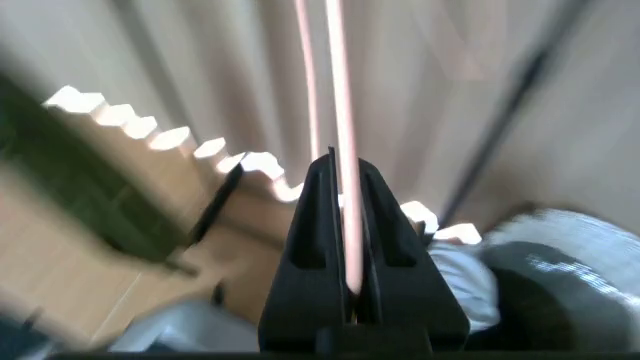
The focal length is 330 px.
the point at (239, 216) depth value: 45.9 inches
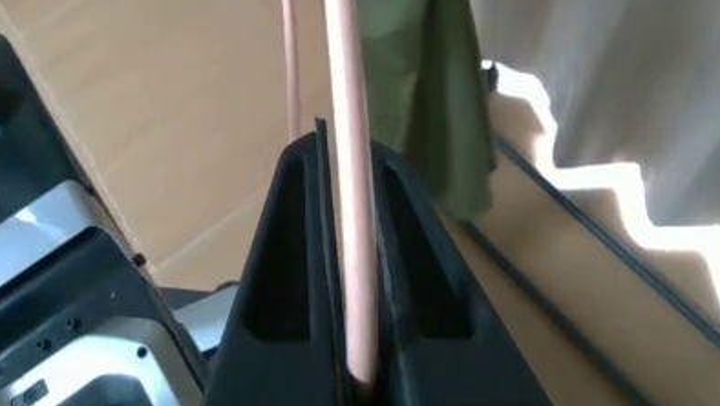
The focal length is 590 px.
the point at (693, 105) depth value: 34.8 inches
